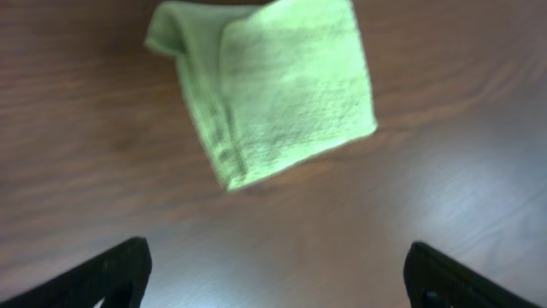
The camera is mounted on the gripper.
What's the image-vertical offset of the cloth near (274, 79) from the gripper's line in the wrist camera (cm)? up: 3.2
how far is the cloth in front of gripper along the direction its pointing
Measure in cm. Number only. 13.2
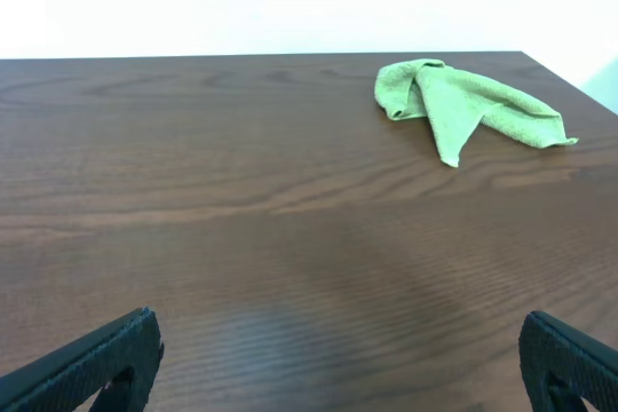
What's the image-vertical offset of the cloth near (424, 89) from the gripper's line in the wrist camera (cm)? up: 1.3
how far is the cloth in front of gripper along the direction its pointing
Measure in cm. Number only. 38.1
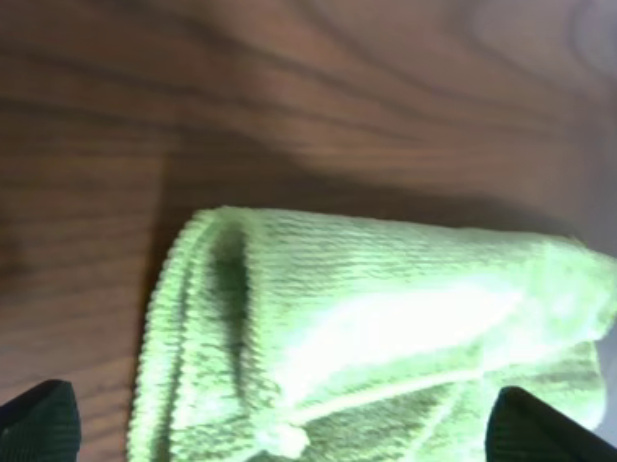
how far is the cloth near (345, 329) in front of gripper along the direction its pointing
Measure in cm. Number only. 5.2
